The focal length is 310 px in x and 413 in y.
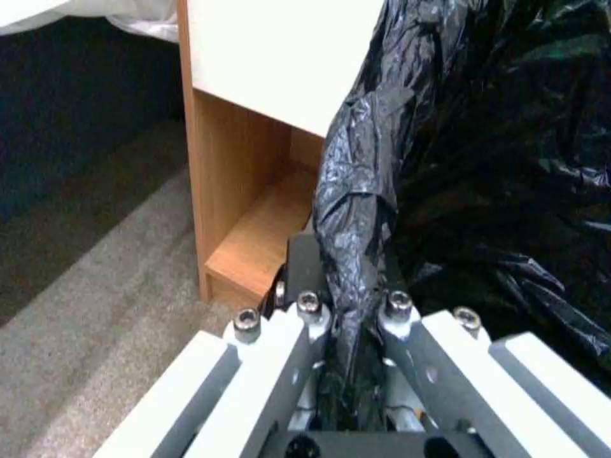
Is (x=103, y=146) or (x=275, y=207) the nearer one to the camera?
(x=103, y=146)

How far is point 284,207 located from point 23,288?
44.5 centimetres

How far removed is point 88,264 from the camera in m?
0.551

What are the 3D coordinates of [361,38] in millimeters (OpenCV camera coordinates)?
(42, -106, 229)

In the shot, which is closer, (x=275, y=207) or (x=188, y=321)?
(x=188, y=321)

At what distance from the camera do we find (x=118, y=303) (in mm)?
511

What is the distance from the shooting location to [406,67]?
0.112 metres

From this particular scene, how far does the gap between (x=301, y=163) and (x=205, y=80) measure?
39.8cm

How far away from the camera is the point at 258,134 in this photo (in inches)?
20.92

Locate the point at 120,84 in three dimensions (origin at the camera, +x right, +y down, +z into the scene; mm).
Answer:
(-238, -141, 399)

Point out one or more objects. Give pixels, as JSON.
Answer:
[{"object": "crinkly liner", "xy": [356, 210]}]

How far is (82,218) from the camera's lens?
0.619m

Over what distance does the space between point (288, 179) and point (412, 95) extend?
21.61 inches

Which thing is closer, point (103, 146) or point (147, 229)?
point (103, 146)

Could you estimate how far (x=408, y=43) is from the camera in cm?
11.3

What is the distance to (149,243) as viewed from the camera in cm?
59.9

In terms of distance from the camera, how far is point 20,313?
47.9 cm

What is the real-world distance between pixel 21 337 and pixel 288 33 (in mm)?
516
